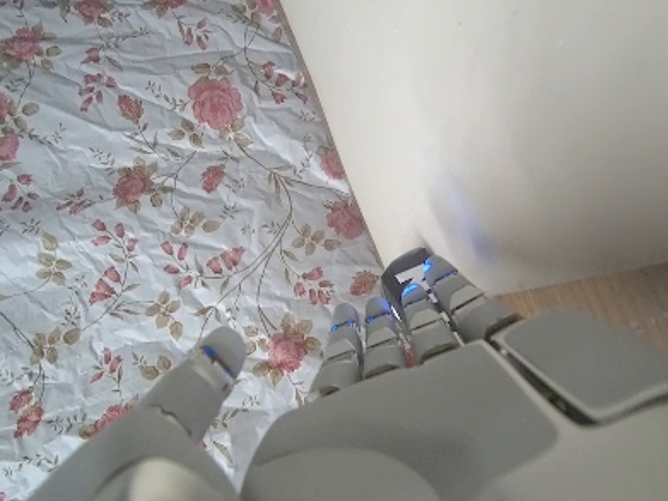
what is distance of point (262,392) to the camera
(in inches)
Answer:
About 21.0 inches.
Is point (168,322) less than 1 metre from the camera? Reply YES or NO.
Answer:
YES.
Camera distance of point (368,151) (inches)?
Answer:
About 14.1 inches.
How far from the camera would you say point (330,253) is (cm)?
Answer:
About 59.4 centimetres.
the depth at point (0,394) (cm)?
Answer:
About 54.3 centimetres.
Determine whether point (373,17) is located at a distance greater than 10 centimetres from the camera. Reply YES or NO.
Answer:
YES.
